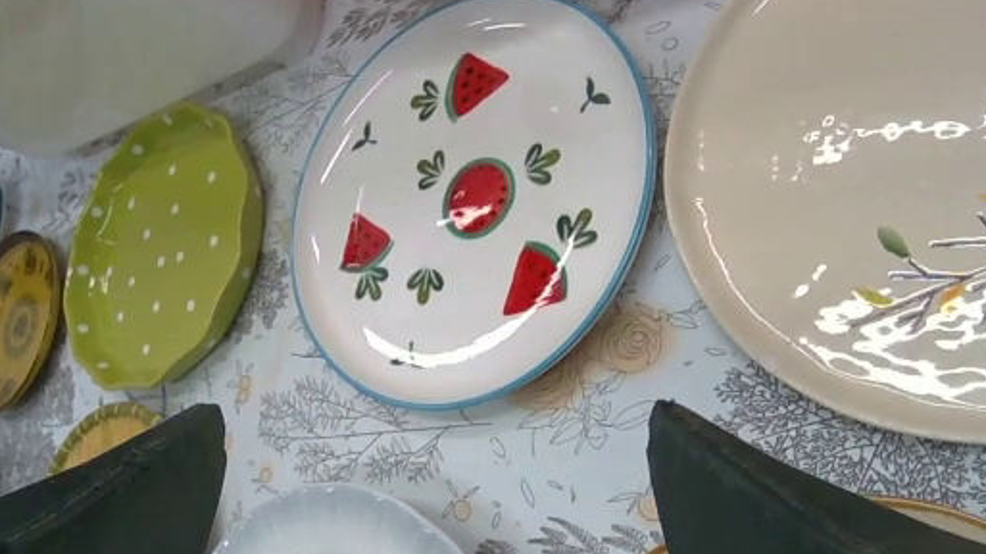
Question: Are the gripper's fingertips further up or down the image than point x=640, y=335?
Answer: The gripper's fingertips are further down in the image.

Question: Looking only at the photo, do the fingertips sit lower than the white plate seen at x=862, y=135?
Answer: Yes.

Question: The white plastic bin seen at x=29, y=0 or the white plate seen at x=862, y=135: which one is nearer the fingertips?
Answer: Between the white plate seen at x=862, y=135 and the white plastic bin, the end-of-arm tool is nearest to the white plate.

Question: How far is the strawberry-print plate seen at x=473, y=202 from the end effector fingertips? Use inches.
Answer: The distance from the fingertips to the strawberry-print plate seen at x=473, y=202 is 9.0 inches.

